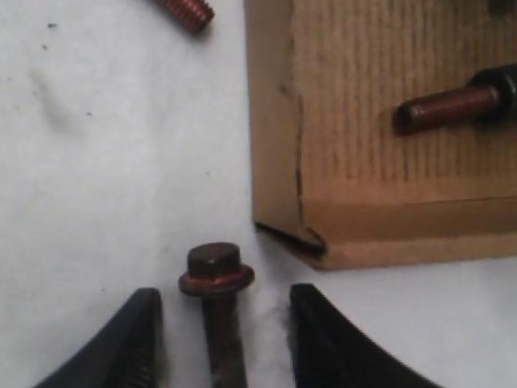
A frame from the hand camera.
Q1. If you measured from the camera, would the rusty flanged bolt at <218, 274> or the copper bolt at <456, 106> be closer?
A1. the rusty flanged bolt

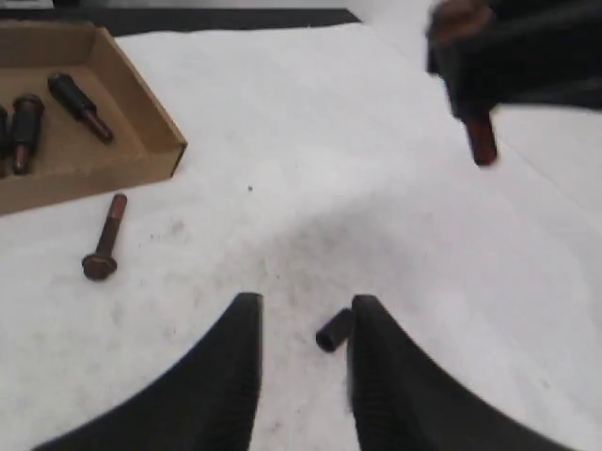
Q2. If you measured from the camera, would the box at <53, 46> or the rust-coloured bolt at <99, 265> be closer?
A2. the rust-coloured bolt

